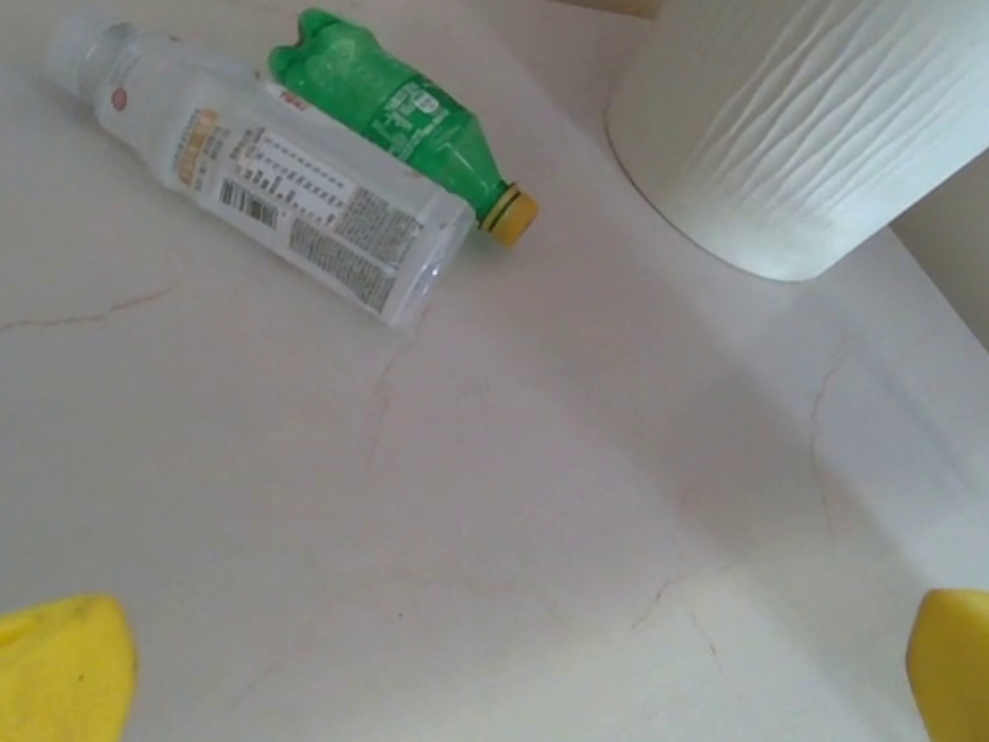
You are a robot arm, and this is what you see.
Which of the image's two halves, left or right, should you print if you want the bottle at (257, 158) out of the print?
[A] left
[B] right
B
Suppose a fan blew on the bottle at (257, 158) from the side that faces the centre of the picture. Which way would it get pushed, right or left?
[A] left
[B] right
A
